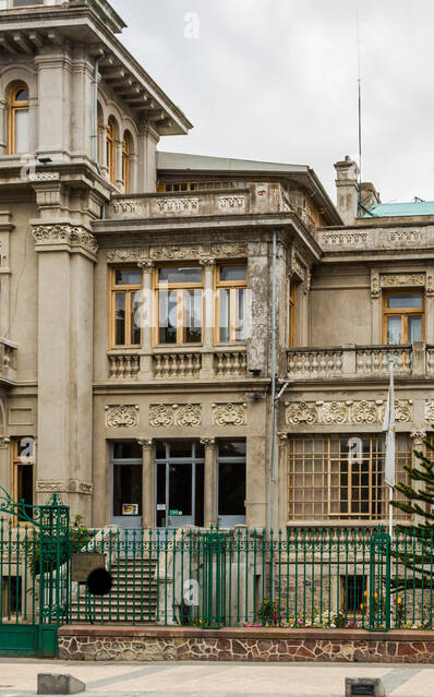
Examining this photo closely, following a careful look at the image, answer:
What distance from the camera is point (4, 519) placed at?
108ft

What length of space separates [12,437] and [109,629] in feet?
41.2

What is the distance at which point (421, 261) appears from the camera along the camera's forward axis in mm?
39759

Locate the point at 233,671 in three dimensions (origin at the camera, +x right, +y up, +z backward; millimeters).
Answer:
(276, -5285, -22445)

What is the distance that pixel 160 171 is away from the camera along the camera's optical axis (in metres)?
44.7

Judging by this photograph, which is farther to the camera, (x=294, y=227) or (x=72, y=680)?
(x=294, y=227)

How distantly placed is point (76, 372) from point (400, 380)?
8.50 meters

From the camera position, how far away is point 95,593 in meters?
27.8

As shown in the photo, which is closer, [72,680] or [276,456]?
[72,680]

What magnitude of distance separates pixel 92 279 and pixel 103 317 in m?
1.09

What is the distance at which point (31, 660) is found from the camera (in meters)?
24.9

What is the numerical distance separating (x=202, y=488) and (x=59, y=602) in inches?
449

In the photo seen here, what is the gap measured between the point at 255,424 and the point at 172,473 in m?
2.80

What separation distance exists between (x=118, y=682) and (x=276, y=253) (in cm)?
1727

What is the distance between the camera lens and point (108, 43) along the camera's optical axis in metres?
36.9

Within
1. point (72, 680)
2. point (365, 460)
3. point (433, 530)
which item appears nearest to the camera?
point (72, 680)

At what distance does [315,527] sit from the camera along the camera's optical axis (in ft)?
115

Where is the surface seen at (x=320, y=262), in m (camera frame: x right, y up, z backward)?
(3.01, 2.52, -40.27)

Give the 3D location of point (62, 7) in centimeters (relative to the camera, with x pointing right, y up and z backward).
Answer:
(-402, 889, -3577)

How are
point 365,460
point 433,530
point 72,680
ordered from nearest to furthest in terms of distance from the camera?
point 72,680
point 433,530
point 365,460

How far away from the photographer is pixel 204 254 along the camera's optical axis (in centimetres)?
3696

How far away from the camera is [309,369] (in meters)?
35.9

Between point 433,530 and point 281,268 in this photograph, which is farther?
point 281,268
